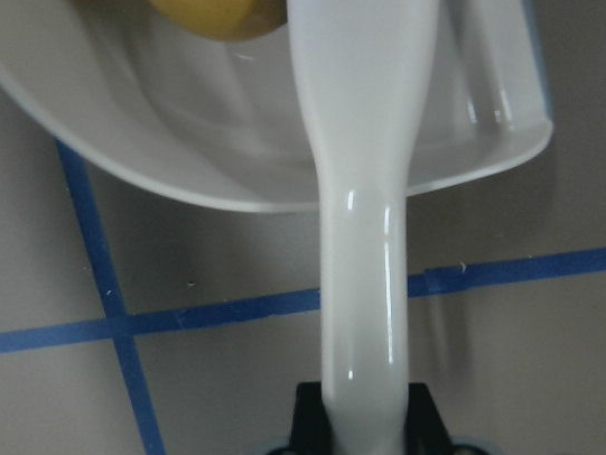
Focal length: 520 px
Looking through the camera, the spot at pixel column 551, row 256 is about 0.205 m away.
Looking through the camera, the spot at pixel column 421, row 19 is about 0.136 m away.
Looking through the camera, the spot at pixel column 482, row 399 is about 0.224 m away.
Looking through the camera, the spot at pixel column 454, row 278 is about 0.213 m away.
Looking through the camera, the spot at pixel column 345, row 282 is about 0.137 m away.
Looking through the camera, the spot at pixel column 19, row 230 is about 0.233 m away.
